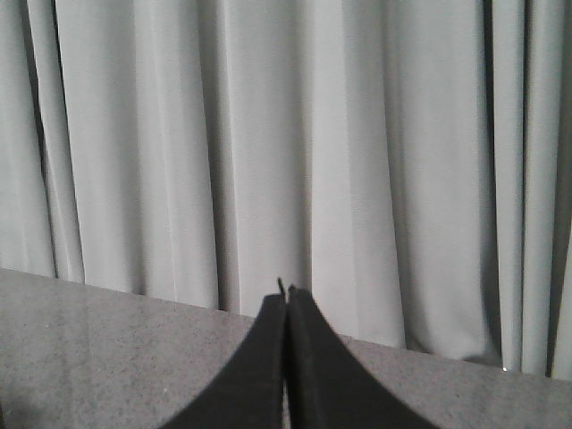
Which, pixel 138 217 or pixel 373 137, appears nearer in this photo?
pixel 373 137

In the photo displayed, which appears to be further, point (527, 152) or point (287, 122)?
point (287, 122)

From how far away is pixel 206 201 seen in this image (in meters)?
0.67

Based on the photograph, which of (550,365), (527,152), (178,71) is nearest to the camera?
(527,152)

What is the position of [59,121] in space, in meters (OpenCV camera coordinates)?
(-0.383, -0.140, 0.736)

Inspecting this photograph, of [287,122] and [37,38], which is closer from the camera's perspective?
[287,122]

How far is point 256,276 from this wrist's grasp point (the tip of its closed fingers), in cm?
54.1

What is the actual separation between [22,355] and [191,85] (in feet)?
1.37

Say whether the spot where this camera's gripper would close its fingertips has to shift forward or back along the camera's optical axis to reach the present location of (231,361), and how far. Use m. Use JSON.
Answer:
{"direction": "back", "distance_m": 0.037}

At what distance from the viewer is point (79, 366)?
1.721ft

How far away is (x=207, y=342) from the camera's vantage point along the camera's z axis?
58.3 centimetres

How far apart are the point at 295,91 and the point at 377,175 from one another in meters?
0.17

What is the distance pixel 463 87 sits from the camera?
20.14 inches

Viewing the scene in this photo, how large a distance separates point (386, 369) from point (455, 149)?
276mm

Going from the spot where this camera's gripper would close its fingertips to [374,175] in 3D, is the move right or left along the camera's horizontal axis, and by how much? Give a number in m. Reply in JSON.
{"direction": "right", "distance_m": 0.107}

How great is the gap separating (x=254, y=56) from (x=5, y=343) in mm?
498

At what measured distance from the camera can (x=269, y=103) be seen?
600mm

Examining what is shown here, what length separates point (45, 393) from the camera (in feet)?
1.55

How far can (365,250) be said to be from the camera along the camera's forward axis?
570 mm

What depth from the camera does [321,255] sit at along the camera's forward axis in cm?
60.8

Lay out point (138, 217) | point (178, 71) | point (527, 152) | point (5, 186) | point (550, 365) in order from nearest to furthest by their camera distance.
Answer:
point (527, 152), point (550, 365), point (178, 71), point (138, 217), point (5, 186)

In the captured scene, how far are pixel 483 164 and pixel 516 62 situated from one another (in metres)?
0.12

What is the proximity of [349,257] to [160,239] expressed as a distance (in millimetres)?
340

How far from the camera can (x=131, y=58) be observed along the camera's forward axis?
70.8 centimetres

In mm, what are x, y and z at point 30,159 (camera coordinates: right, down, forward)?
(-456, -81, 780)

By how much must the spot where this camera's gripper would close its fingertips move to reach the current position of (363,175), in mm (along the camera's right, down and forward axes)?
(93, -69, 435)

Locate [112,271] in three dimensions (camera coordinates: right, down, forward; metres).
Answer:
(-0.303, 0.113, 0.754)
